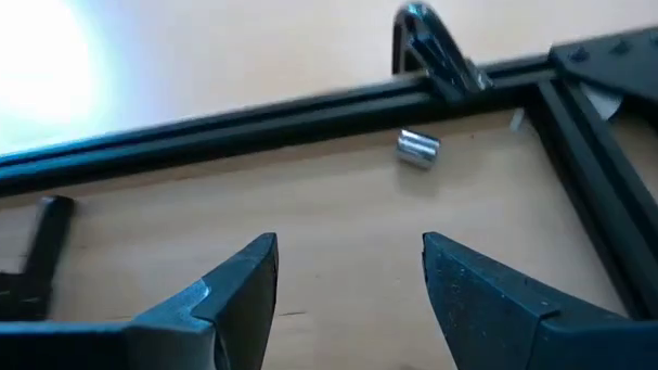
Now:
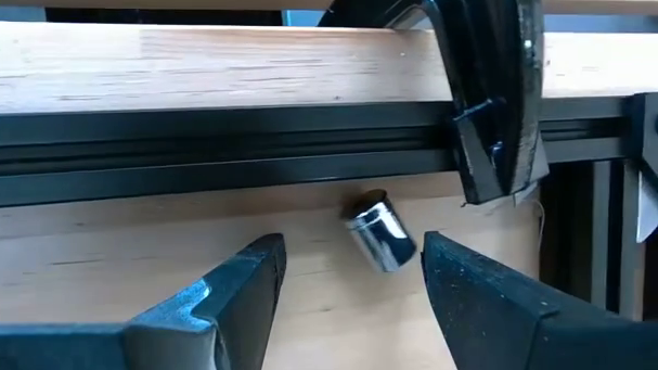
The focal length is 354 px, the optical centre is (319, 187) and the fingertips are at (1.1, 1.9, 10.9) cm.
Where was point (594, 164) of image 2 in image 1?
[538, 84]
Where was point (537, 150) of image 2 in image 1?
[480, 73]
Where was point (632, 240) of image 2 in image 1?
[598, 119]
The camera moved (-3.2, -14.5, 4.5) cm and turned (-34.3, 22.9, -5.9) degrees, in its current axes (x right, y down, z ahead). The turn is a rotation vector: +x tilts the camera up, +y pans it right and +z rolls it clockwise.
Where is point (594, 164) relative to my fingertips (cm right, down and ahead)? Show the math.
In image 1: (538, 84)
Lens distortion: small
Without the rotation = (538, 84) rotated by (34.3, -22.9, 5.9) degrees = (442, -157)
Shift in y = -157 - 164 = -321 px
Pixels from centre = -157 - 187 = -344 px
Depth = (focal length * move down - pixels from centre * move ahead) / shift = (354 * (-14.5) - (-344) * 4.5) / (-321) = (-5133 - (-1548)) / (-321) = -3585 / (-321) = 11.2 cm
Right of the camera = (x - centre x) * depth / focal length = (594 - 319) * 11.2 / 354 = 8.7 cm
Down from the camera = (y - centre y) * depth / focal length = (164 - 187) * 11.2 / 354 = -0.7 cm
From the fingertips = (right, down, depth) - fingertips = (8.7, -0.7, 11.2) - (1.1, 1.9, 10.9) = (7.6, -2.6, 0.3) cm
Between the fingers? no
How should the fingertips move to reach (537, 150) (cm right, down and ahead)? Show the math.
In image 1: (480, 73)
Lens distortion: small
Without the rotation = (480, 73) rotated by (34.3, -22.9, 5.9) degrees = (388, -204)
Shift in y = -204 - 150 = -354 px
Pixels from centre = -204 - 187 = -391 px
Depth = (focal length * move down - pixels from centre * move ahead) / shift = (354 * (-14.5) - (-391) * 4.5) / (-354) = (-5133 - (-1759.5)) / (-354) = -3373.5 / (-354) = 9.5 cm
Right of the camera = (x - centre x) * depth / focal length = (537 - 319) * 9.5 / 354 = 5.9 cm
Down from the camera = (y - centre y) * depth / focal length = (150 - 187) * 9.5 / 354 = -1.0 cm
From the fingertips = (right, down, depth) - fingertips = (5.9, -1.0, 9.5) - (1.1, 1.9, 10.9) = (4.8, -2.9, -1.4) cm
Between the fingers? no
